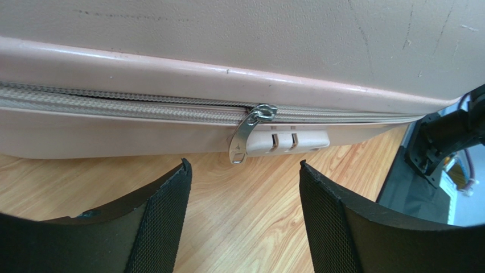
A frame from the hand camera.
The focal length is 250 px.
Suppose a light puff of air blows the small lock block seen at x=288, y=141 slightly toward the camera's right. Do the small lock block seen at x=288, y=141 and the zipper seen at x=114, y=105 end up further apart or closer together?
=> Further apart.
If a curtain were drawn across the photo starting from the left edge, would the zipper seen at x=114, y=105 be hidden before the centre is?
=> Yes.
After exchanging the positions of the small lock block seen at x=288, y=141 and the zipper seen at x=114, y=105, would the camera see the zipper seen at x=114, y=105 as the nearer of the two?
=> No.
